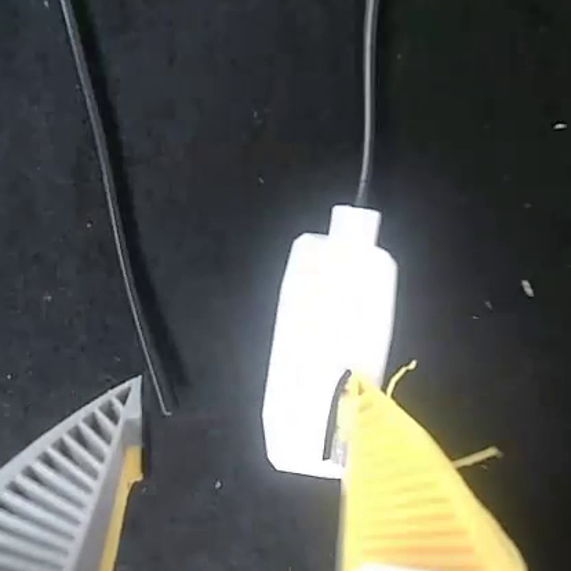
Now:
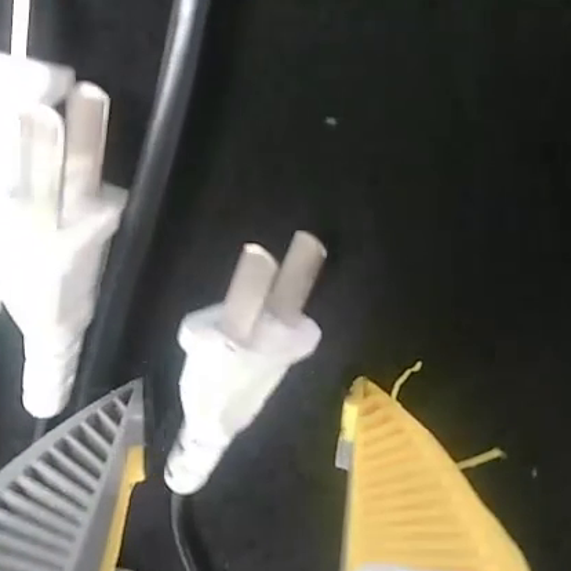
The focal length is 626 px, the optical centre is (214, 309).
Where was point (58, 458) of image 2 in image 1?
on the gripper
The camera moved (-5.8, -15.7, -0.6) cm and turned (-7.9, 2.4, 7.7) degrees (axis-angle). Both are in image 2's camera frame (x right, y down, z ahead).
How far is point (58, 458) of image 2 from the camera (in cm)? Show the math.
Same point in image 1: it moves with the camera, so can't triangulate
Depth: about 10.2 cm
